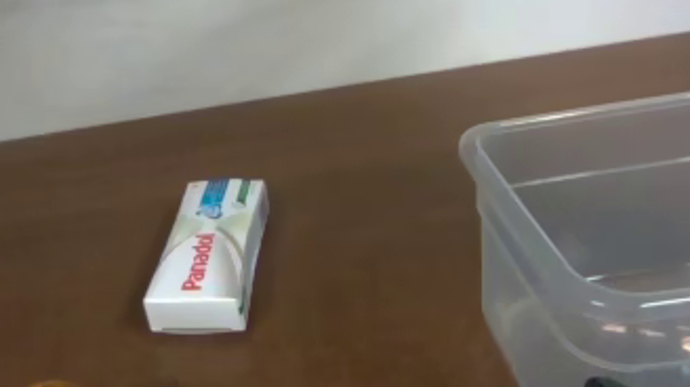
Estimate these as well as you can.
Operator: To grasp the white Panadol box, what opening width is needed? Answer in inches.
Robot: Just about 1.9 inches.
Operator: What's the distance from my viewpoint to the white Panadol box? Answer in inches.
Robot: Looks like 13.8 inches.
